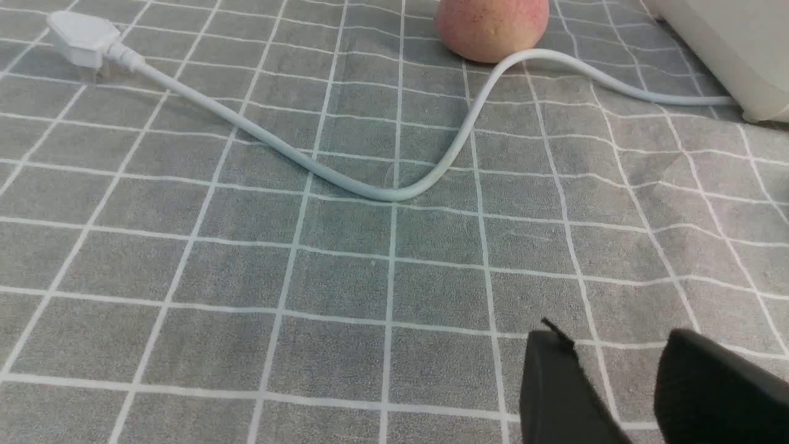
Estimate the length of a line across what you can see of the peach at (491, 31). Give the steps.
Real size ≈ 7.6 cm
Edge pixels: (437, 31), (544, 31)
Size in pixels = 544 − 437 = 107 px
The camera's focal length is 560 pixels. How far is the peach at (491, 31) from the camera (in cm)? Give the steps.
Distance from the camera = focal length × real size / size in pixels = 560 × 7.6 / 107 = 39.8 cm
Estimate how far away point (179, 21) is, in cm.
38.6
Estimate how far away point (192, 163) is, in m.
0.287
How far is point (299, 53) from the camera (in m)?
0.389
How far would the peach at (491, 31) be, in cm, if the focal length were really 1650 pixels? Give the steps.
Distance from the camera = focal length × real size / size in pixels = 1650 × 7.6 / 107 = 117.2 cm
